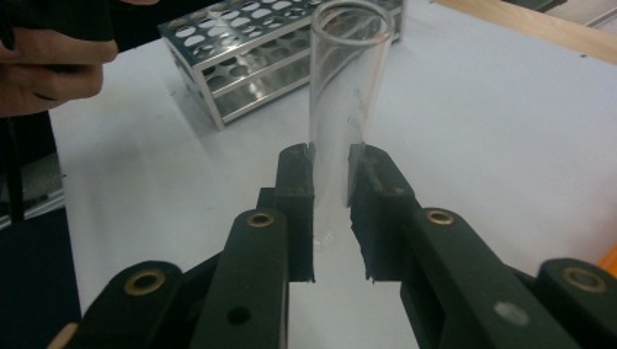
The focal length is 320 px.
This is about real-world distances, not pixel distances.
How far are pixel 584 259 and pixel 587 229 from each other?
0.024 meters

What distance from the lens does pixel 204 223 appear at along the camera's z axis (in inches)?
9.67

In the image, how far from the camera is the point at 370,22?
0.226 feet

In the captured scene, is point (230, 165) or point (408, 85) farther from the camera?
point (408, 85)

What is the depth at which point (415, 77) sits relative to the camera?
330 mm

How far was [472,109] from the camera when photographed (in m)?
0.290

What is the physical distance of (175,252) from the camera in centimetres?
23.3

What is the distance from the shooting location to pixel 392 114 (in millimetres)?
299

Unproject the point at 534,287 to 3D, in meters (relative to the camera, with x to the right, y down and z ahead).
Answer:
(0.045, 0.022, 0.062)

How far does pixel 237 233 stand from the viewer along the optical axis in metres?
0.068

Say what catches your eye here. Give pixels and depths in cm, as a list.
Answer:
- test tube [342, 108]: 7.1 cm

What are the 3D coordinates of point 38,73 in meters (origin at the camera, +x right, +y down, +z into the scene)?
(-0.153, -0.057, 0.179)

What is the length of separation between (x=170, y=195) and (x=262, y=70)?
14.1 centimetres

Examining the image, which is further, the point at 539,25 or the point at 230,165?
the point at 539,25

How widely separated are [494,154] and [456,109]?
0.060m

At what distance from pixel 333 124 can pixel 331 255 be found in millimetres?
157

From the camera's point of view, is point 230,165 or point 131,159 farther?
point 131,159

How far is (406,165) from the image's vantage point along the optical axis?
258 mm
